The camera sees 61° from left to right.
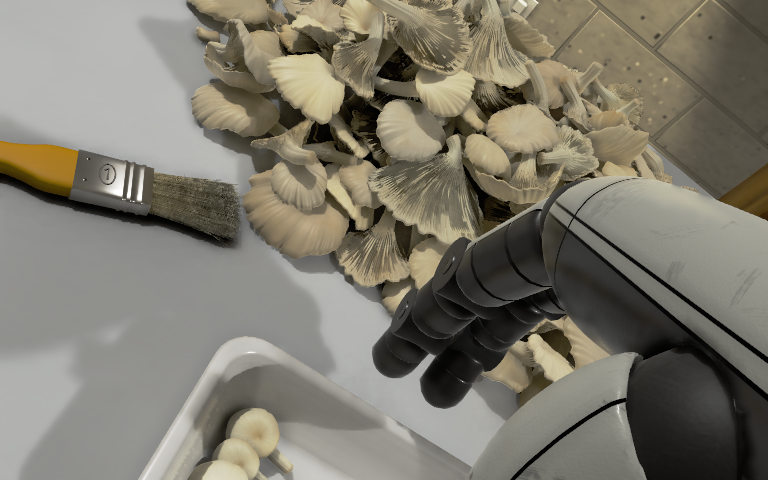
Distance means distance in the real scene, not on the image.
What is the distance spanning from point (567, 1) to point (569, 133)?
6.180ft

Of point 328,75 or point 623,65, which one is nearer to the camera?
point 328,75

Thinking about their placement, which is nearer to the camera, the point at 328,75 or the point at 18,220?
the point at 18,220

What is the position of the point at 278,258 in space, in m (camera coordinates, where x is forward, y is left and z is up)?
(0.337, 0.055, -0.010)

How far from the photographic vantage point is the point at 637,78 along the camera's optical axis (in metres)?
2.16

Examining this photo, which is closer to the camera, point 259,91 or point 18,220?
point 18,220

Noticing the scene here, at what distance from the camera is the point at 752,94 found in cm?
206.6

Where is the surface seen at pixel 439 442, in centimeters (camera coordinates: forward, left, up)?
(32.1, -2.7, -10.0)

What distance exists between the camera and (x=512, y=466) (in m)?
0.10

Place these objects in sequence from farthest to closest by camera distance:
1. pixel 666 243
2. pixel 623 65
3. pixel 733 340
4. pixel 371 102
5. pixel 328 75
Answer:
pixel 623 65
pixel 371 102
pixel 328 75
pixel 666 243
pixel 733 340

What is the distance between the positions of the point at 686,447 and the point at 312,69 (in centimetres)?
29.6

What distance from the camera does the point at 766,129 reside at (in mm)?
2111

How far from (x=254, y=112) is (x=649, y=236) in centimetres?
28.5

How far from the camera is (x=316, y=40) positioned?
36.5cm

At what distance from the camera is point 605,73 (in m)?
2.18

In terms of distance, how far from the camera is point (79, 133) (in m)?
0.32

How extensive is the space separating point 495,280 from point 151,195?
0.592ft

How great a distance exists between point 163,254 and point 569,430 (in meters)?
0.24

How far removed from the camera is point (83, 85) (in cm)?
33.7

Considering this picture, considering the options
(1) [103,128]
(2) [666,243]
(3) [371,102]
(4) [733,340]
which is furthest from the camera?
(3) [371,102]

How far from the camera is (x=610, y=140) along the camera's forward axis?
1.369 ft

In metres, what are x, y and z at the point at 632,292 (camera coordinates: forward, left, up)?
(0.118, -0.045, -0.010)

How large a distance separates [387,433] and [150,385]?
0.322 feet
